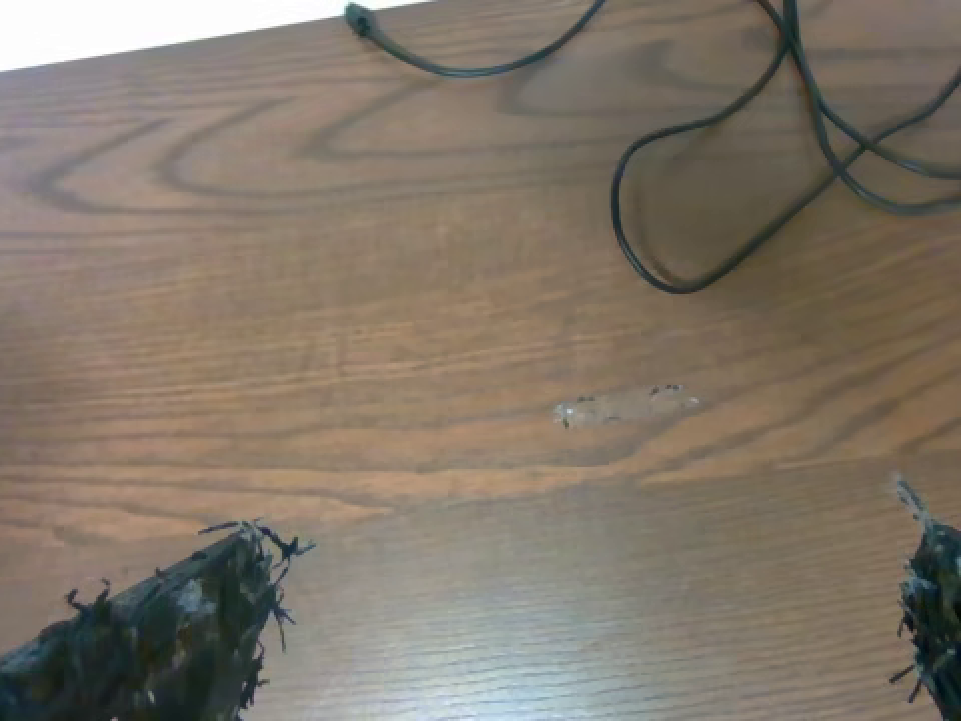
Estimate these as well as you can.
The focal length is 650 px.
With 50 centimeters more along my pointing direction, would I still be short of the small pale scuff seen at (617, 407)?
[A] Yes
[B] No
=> [B]
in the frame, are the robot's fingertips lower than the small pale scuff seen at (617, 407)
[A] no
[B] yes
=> [B]
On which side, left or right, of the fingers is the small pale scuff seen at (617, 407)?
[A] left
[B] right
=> [B]
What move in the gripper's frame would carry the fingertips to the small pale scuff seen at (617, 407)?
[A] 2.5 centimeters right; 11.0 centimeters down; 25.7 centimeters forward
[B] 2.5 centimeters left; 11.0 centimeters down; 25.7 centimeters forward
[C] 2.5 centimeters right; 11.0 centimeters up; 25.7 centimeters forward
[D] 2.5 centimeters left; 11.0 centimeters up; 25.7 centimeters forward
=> [A]
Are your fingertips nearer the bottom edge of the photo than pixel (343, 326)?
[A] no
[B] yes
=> [B]
